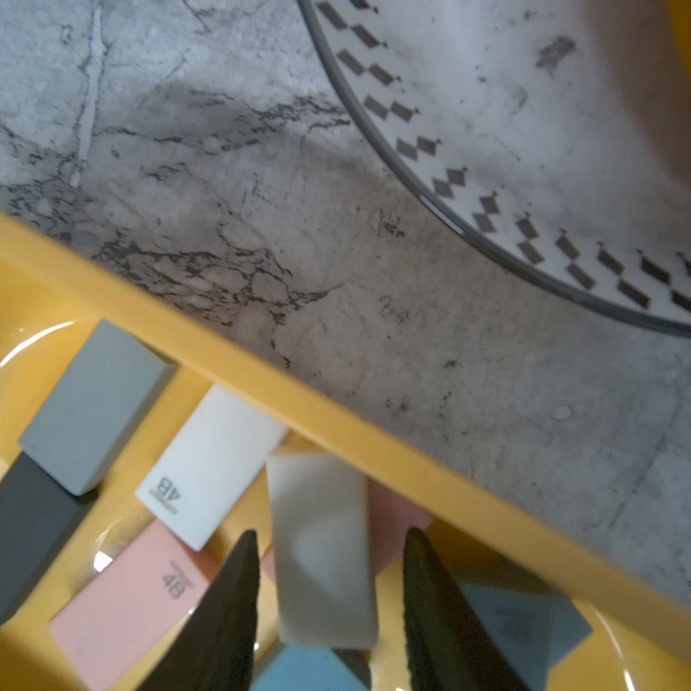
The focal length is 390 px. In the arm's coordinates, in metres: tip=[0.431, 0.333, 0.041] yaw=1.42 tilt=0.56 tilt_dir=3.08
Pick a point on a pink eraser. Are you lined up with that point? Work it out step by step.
Pink eraser: at (391, 519)
Going straight down, the gripper lands at: (335, 556)
Error right in the picture ≈ 0.015 m
Error up in the picture ≈ 0.005 m
Picture right, in the arm's axes = (cos(yaw), sin(yaw)) = (cos(1.42), sin(1.42)) = (0.150, 0.989)
Picture up, in the arm's axes = (-sin(yaw), cos(yaw)) = (-0.989, 0.150)
Move = error right · picture right + error up · picture up = 0.015 · (0.150, 0.989) + 0.005 · (-0.989, 0.150) = (-0.003, 0.016) m
New position = tip + move = (0.431, 0.333) + (-0.003, 0.016) = (0.428, 0.349) m
Length of the move = √((-0.003)² + 0.016²) = 0.016 m
Lined up (within 0.02 m)? 0.016 < 0.02, so yes
